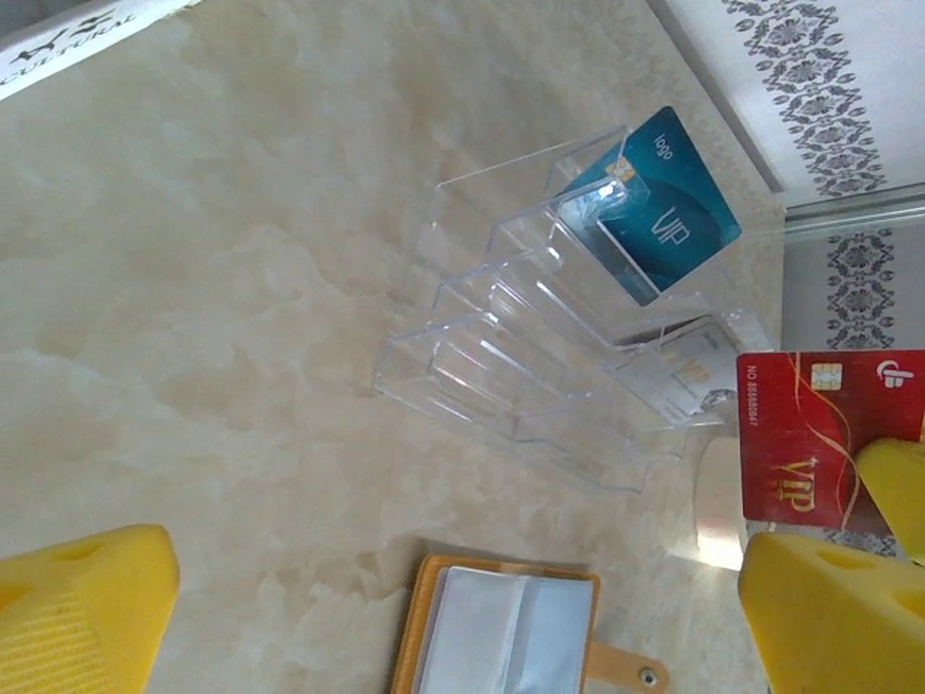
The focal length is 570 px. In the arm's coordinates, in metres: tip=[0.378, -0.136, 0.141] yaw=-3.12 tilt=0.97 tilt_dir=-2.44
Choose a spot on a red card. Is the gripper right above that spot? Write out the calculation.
Red card: pixel (810, 434)
Where the gripper would land: (157, 484)
Offset right in the image ~ 0.161 m
Offset up in the image ~ 0.015 m
Image right, in the arm's axes = (cos(yaw), sin(yaw)) = (cos(-3.12), sin(-3.12)) = (-1.000, -0.022)
Image up, in the arm's axes = (-sin(yaw), cos(yaw)) = (0.022, -1.000)
Move = offset right * image right + offset up * image up = 0.161 * (-1.000, -0.022) + 0.015 * (0.022, -1.000) = (-0.161, -0.019) m
Target = tip + move = (0.378, -0.136) + (-0.161, -0.019) = (0.217, -0.155) m
Length of the move = sqrt((-0.161)**2 + (-0.019)**2) = 0.162 m
Lined up (within 0.02 m)? 0.162 >= 0.02, so no
